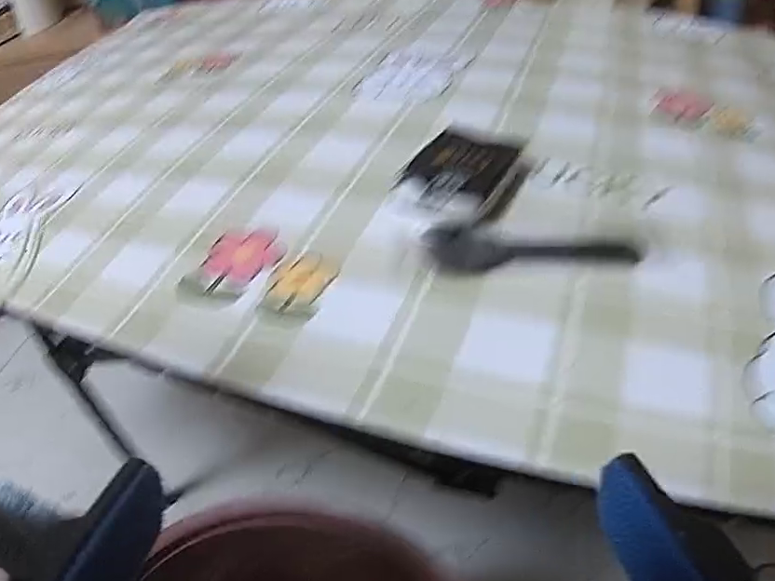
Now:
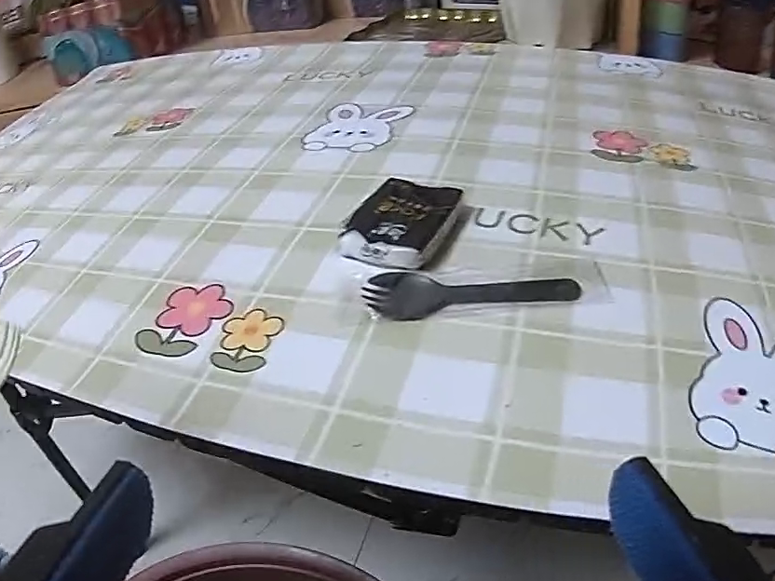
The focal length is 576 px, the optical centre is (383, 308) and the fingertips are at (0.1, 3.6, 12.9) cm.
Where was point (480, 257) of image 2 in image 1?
[540, 215]
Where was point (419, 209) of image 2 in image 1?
[478, 162]
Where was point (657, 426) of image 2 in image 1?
[716, 401]
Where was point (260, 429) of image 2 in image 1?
[309, 382]
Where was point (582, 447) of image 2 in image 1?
[642, 416]
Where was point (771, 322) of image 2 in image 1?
out of view
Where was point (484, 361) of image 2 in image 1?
[543, 322]
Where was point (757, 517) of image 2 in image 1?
out of view
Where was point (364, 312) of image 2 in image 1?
[420, 265]
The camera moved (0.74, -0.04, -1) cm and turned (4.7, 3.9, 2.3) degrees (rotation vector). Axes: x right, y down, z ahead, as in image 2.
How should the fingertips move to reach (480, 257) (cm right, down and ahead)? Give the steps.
Same point in image 1: (540, 215)
Lens distortion: too large to triangulate
Depth ≈ 29.9 cm
Right of the camera = (x - centre x) · depth / focal length = (480 - 383) · 29.9 / 576 = 5.0 cm
Down from the camera = (y - centre y) · depth / focal length = (257 - 308) · 29.9 / 576 = -2.6 cm
From the fingertips = (right, down, depth) - fingertips = (5.0, -2.6, 29.9) - (0.1, 3.6, 12.9) = (4.9, -6.2, 17.0) cm
If I closed now, would that point be between the fingertips? no
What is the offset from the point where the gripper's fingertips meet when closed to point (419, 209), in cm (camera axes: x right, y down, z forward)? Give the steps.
Same point in image 1: (478, 162)
Lens distortion: too large to triangulate
Depth ≈ 30.6 cm
Right of the camera = (x - centre x) · depth / focal length = (419 - 383) · 30.6 / 576 = 1.9 cm
Down from the camera = (y - centre y) · depth / focal length = (209 - 308) · 30.6 / 576 = -5.3 cm
From the fingertips = (right, down, depth) - fingertips = (1.9, -5.3, 30.6) - (0.1, 3.6, 12.9) = (1.8, -8.9, 17.7) cm
If I closed now, would that point be between the fingertips? no
